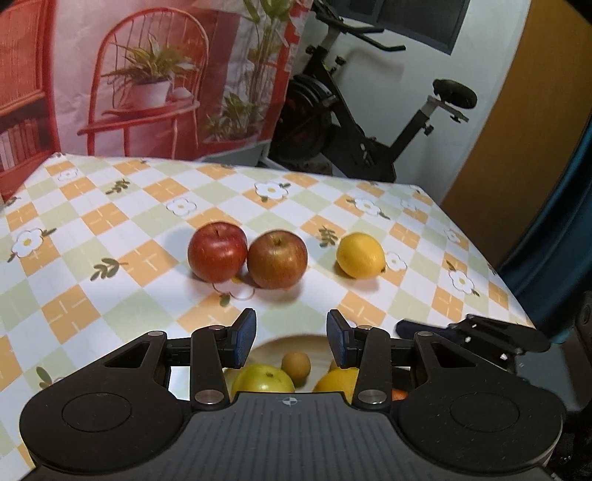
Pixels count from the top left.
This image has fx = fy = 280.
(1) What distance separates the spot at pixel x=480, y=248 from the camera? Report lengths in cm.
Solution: 82.0 centimeters.
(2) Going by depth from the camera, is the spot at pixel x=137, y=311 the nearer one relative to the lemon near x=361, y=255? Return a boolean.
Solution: True
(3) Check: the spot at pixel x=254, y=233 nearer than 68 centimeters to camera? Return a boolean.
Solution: True
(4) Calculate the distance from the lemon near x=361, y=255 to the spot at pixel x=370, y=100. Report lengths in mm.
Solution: 1346 millimeters.
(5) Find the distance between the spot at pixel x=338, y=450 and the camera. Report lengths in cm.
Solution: 4.3 centimeters.
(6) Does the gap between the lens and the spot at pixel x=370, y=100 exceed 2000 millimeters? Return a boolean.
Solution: False
